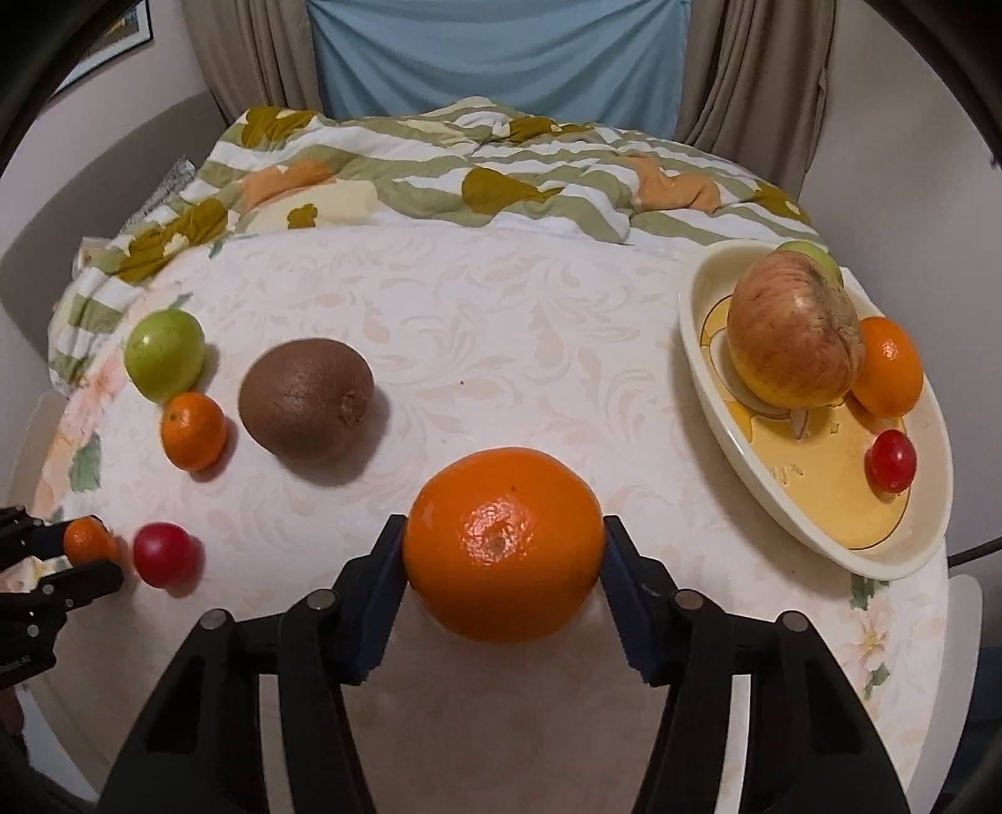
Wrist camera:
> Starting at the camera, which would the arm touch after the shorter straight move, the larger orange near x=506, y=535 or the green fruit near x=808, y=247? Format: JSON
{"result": "the larger orange"}
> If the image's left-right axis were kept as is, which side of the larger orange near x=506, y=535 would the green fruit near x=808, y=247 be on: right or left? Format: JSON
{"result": "right"}
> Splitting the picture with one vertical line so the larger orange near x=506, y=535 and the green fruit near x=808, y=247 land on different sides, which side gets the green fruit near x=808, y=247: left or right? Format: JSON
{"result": "right"}
